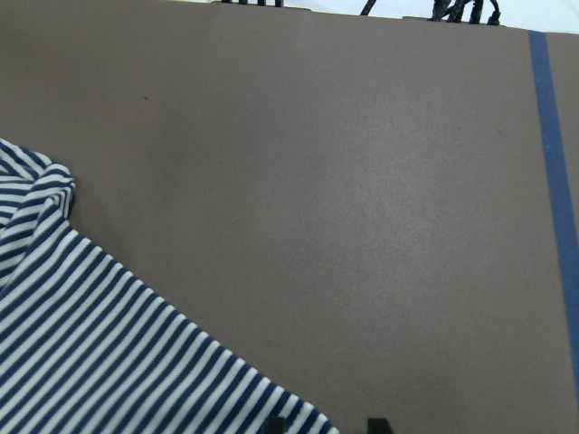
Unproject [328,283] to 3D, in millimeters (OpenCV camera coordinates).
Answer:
(17, 30, 185)

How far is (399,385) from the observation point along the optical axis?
16.7 cm

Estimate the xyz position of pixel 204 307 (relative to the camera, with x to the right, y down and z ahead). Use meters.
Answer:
(-0.037, 0.040, 0.180)

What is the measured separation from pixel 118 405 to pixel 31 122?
15.4 cm

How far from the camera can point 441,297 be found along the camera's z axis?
0.596ft

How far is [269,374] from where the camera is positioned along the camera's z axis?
0.554 ft

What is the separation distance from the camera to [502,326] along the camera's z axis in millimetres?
176

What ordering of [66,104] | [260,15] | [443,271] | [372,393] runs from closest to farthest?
1. [372,393]
2. [443,271]
3. [66,104]
4. [260,15]

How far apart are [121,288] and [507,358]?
16.5 centimetres

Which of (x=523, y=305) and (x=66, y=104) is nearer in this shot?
(x=523, y=305)

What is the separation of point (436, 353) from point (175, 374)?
10.6cm

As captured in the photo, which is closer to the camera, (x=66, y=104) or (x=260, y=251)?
(x=260, y=251)

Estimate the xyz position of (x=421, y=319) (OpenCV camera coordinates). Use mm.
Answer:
(55, 44, 178)

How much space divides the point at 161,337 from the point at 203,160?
88 mm

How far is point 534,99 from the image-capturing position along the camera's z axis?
0.228m

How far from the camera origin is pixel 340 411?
16.3 centimetres

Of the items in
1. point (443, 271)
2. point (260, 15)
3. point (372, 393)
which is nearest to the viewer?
point (372, 393)

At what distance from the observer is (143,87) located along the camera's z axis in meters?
0.232

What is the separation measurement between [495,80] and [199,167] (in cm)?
17.0

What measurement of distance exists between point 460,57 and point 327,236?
0.138 metres

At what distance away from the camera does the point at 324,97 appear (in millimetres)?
229

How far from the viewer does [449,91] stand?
231mm
